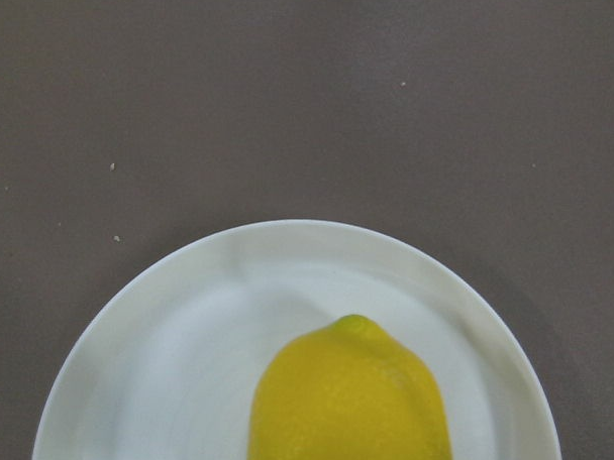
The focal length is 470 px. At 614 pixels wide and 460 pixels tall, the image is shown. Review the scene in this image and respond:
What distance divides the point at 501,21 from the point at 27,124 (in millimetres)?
209

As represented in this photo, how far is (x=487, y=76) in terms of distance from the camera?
201 mm

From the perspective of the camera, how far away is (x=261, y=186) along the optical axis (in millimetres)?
195

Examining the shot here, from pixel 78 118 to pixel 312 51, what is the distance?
104 mm

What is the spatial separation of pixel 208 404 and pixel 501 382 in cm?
10.6

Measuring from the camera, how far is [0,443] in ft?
0.594

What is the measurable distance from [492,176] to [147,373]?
0.513 feet

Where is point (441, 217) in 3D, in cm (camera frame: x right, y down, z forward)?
(5.5, -0.5, 19.2)

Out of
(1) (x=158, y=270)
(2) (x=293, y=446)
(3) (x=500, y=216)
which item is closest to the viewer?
(2) (x=293, y=446)

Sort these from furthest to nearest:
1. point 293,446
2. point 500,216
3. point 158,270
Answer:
point 500,216 → point 158,270 → point 293,446

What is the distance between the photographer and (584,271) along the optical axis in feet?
0.617

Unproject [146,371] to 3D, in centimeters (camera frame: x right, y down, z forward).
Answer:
(-5.9, 5.2, 17.3)

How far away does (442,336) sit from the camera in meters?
0.172

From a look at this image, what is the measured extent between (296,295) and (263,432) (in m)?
0.049

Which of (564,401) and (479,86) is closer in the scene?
(564,401)

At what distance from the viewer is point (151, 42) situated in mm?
205

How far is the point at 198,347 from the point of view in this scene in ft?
0.575

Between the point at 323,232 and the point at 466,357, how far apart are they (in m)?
0.069

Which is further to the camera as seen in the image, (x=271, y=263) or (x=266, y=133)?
(x=266, y=133)

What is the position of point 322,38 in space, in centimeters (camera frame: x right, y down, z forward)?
(0.7, -8.3, 20.5)

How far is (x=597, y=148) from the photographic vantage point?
0.643 feet

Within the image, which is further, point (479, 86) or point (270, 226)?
point (479, 86)

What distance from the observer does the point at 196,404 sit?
172 mm
